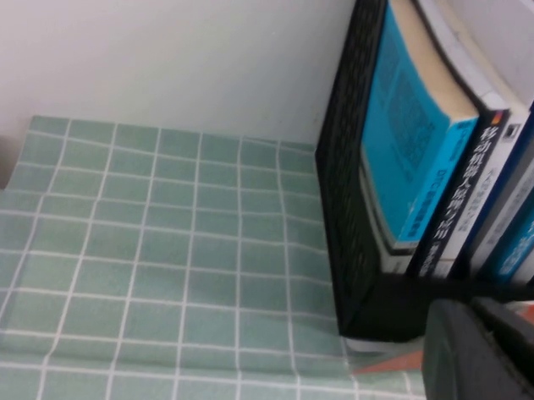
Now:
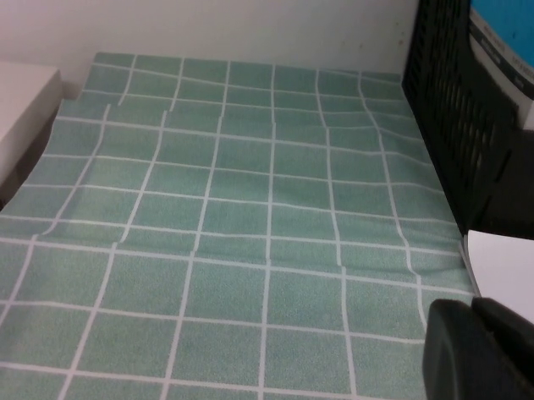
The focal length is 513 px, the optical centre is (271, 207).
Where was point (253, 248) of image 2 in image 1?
[166, 354]
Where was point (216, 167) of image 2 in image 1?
[139, 262]
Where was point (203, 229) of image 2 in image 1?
[124, 336]
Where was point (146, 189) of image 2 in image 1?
[74, 290]
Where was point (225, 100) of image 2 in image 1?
[153, 174]
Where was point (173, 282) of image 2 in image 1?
[95, 396]
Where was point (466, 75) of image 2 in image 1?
[353, 196]
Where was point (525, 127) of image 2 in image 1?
[384, 270]
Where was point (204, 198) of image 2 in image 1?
[126, 299]
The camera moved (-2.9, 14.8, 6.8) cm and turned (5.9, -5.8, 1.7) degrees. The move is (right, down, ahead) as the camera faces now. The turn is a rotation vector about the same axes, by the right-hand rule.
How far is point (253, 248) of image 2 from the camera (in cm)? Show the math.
Match in image 1: (166, 354)
Lens distortion: small
With the camera's turn undone = (166, 354) rotated by (-5.9, 5.8, -1.7) degrees = (222, 413)
Parallax in y = 413 - 248 = 165 px
Pixels from centre = 413 - 207 = 206 px
Depth = (focal length * move down - pixels from centre * move ahead) / parallax = (513 * 14.8 - 206 * 6.8) / 165 = (7592.4 - 1400.8) / 165 = 6191.6 / 165 = 37.5 cm
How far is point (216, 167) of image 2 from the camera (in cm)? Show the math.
Match in image 1: (139, 262)
Lens distortion: small
With the camera's turn undone = (139, 262) rotated by (-5.9, 5.8, -1.7) degrees = (194, 318)
Parallax in y = 318 - 167 = 151 px
Pixels from centre = 318 - 207 = 111 px
Depth = (focal length * move down - pixels from centre * move ahead) / parallax = (513 * 14.8 - 111 * 6.8) / 151 = (7592.4 - 754.8) / 151 = 6837.6 / 151 = 45.3 cm
